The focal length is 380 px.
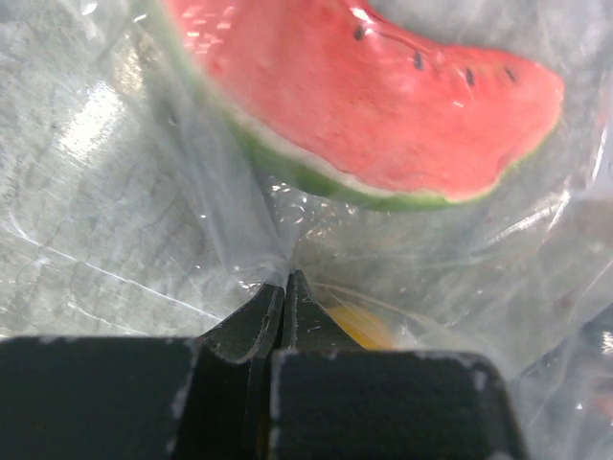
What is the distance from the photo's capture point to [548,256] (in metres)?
0.191

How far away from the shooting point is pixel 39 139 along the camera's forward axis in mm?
123

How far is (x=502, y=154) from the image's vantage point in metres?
0.155

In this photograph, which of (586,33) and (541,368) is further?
(541,368)

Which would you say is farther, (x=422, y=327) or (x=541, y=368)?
(x=541, y=368)

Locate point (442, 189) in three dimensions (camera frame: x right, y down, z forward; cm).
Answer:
(5.7, -1.8, 15.6)

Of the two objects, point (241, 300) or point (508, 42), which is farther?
point (241, 300)

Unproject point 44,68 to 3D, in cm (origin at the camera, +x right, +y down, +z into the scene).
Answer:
(-8.0, -5.1, 11.4)

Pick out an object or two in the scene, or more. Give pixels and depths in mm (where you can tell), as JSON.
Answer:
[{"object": "yellow fruit", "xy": [359, 327]}, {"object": "watermelon slice", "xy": [383, 105], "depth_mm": 138}, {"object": "zip-top bag", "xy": [230, 206], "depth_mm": 145}]

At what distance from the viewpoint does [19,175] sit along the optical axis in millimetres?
127

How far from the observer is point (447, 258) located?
17.9 centimetres

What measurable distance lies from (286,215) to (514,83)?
0.102 metres

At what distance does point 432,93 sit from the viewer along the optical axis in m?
0.139

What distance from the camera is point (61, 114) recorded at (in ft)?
0.397

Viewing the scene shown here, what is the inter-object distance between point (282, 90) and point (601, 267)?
0.649 ft

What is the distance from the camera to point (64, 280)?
0.482 feet

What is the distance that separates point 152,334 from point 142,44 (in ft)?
0.385

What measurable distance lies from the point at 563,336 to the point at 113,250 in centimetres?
25.0
